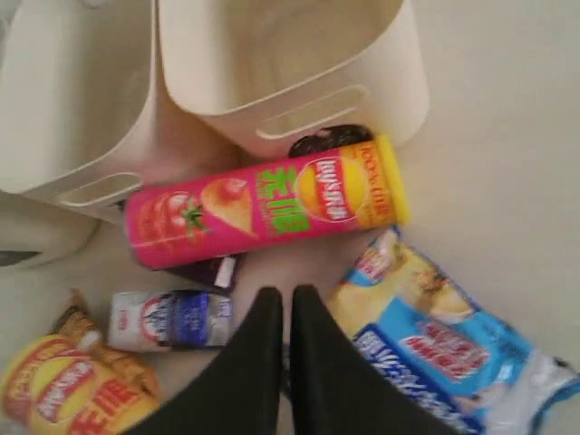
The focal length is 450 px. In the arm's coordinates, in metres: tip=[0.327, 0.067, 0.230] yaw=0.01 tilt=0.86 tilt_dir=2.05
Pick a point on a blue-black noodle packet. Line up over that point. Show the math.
Blue-black noodle packet: at (434, 344)
Where the gripper would land: (422, 354)
Offset right in the picture: about 0.007 m
Offset up in the picture: about 0.006 m
Picture right, in the arm's axes = (cos(yaw), sin(yaw)) = (cos(0.01), sin(0.01)) = (1.000, 0.010)
Picture up, in the arm's axes = (-sin(yaw), cos(yaw)) = (-0.010, 1.000)
Move = offset right * picture right + offset up * picture up = 0.007 * (1.000, 0.010) + 0.006 * (-0.010, 1.000) = (0.007, 0.006) m
Goal = tip + move = (0.327, 0.067) + (0.007, 0.006) = (0.334, 0.073) m
Distance to move = sqrt(0.007^2 + 0.006^2) = 0.009 m
Already lined up (within 0.02 m)? 0.009 < 0.02, so yes
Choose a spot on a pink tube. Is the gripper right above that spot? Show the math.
Pink tube: at (264, 213)
Where the gripper would land: (422, 354)
Offset right in the picture: about -0.093 m
Offset up in the picture: about 0.094 m
Picture right, in the arm's axes = (cos(yaw), sin(yaw)) = (cos(0.01), sin(0.01)) = (1.000, 0.010)
Picture up, in the arm's axes = (-sin(yaw), cos(yaw)) = (-0.010, 1.000)
Move = offset right * picture right + offset up * picture up = -0.093 * (1.000, 0.010) + 0.094 * (-0.010, 1.000) = (-0.094, 0.093) m
Goal = tip + move = (0.327, 0.067) + (-0.094, 0.093) = (0.233, 0.160) m
Distance to move = sqrt((-0.094)^2 + 0.093^2) = 0.132 m
Lined up (within 0.02 m)? 0.132 >= 0.02, so no
